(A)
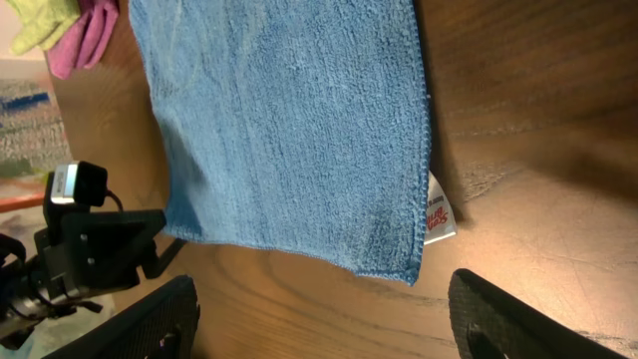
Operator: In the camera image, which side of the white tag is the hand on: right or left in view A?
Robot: left
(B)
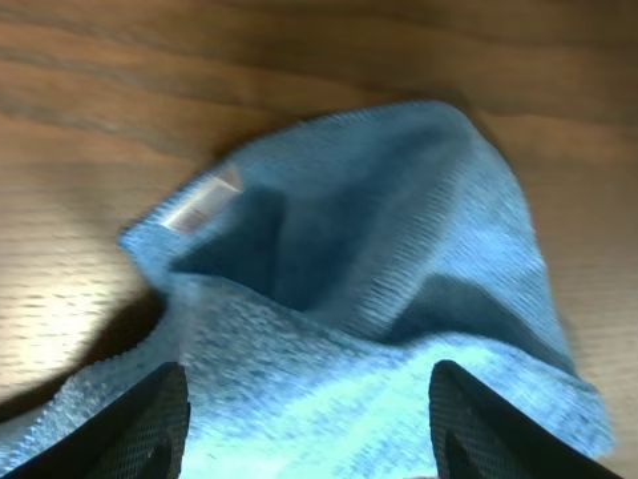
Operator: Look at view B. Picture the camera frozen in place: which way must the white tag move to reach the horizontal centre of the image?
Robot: right
